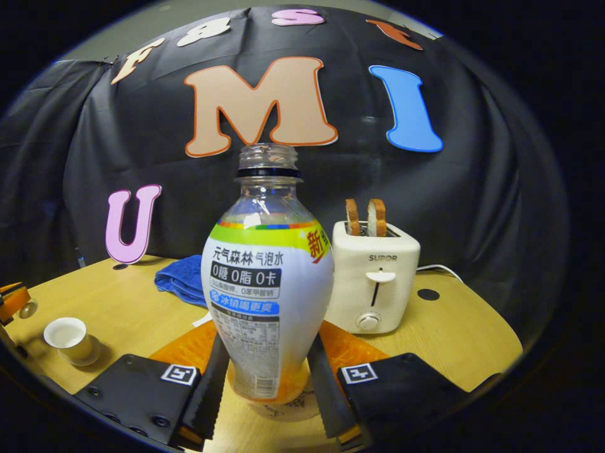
Query: what is distance of point column 241, row 229 to the camera
Result: about 74 mm
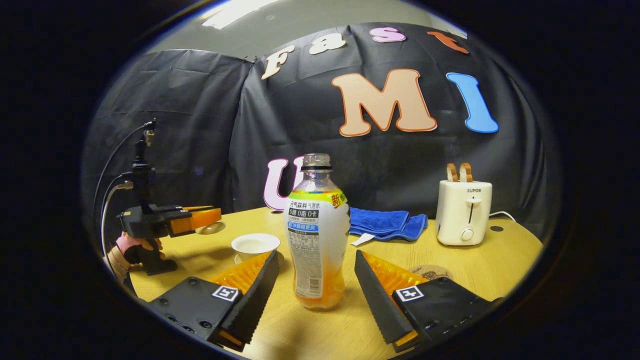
Query: what is distance of point column 329, row 229 to the camera
Result: about 130 mm
